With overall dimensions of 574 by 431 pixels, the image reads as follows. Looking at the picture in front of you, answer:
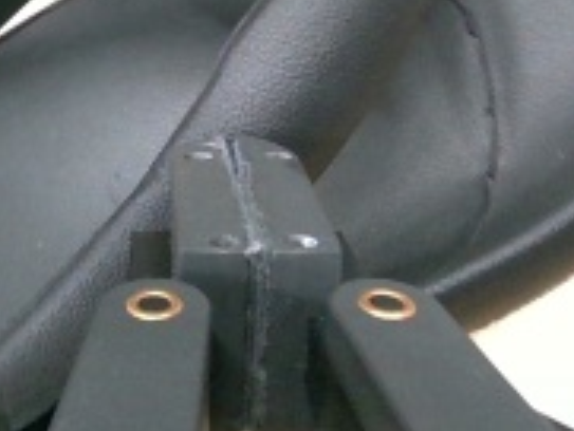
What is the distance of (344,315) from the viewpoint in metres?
0.07

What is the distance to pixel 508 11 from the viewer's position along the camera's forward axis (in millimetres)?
138

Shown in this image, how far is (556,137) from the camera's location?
123 millimetres

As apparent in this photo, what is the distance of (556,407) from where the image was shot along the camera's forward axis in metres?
0.14

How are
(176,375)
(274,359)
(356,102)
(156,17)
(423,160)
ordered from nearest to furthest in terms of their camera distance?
(176,375), (274,359), (356,102), (423,160), (156,17)

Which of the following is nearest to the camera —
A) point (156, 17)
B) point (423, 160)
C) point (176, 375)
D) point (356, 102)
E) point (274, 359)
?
point (176, 375)

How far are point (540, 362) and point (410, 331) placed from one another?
3.45 inches

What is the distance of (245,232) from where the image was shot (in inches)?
3.16

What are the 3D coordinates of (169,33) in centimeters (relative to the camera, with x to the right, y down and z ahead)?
(-2.8, -4.4, 16.3)

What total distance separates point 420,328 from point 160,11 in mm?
120

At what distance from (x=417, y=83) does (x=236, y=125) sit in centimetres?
5.2

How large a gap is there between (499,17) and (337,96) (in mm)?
55

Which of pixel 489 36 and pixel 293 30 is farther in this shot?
pixel 489 36

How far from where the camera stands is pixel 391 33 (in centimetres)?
10.2

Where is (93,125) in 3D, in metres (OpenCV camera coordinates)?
(-0.046, -0.021, 0.159)

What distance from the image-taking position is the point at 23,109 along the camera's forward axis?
0.535 feet

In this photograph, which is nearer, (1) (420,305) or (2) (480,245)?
(1) (420,305)

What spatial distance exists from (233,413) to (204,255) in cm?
2.1

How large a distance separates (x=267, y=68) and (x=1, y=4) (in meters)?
0.09

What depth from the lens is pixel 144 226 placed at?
0.10 m

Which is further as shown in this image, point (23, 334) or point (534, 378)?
point (534, 378)

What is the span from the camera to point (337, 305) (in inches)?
2.91

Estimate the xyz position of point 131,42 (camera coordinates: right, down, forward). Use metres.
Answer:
(-0.038, -0.042, 0.163)
